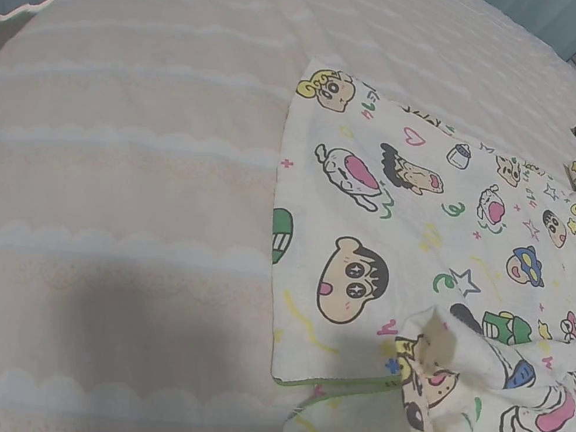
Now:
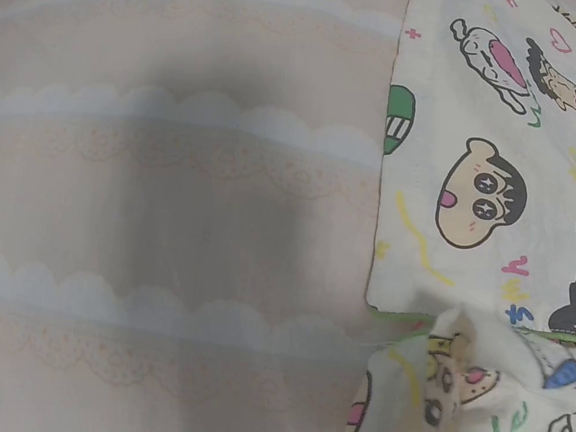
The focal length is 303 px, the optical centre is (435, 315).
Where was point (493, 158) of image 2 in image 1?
[358, 249]
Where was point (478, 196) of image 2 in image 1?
[349, 281]
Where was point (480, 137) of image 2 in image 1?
[346, 235]
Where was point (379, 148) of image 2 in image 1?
[268, 259]
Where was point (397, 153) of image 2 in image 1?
[282, 261]
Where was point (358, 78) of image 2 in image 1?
[248, 207]
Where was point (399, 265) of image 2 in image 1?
[293, 344]
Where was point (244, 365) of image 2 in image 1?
out of view
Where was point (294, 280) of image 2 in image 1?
[217, 367]
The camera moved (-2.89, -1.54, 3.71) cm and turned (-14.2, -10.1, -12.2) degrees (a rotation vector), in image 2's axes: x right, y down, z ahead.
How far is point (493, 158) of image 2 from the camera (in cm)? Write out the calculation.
Same point in image 1: (358, 249)
Lens distortion: too large to triangulate
Depth by eye: about 12.7 cm
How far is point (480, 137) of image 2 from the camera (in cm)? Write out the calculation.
Same point in image 1: (346, 235)
Lens distortion: too large to triangulate
Depth by eye: about 12.5 cm
